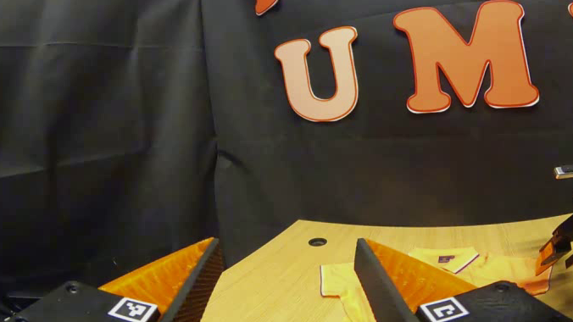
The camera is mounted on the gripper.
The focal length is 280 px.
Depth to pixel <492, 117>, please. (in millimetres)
593 millimetres
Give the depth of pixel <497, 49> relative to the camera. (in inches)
20.0 inches
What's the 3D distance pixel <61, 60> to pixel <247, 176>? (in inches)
34.4 inches
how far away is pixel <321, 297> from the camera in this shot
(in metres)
0.539 metres
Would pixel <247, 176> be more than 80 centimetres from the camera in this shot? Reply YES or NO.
YES
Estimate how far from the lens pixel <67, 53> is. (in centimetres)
61.7 centimetres
